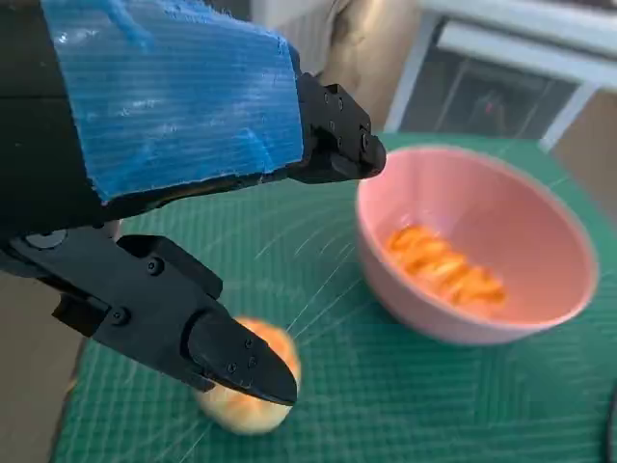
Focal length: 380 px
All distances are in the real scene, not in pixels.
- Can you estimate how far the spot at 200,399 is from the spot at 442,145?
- 44.1 centimetres.
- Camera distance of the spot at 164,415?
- 26.1 centimetres.
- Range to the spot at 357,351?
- 31.1 centimetres.
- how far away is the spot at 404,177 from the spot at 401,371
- 17.6 centimetres.
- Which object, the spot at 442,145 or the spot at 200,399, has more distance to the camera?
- The spot at 442,145.
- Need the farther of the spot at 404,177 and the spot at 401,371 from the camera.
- The spot at 404,177.
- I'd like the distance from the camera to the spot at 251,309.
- 32.3 centimetres.
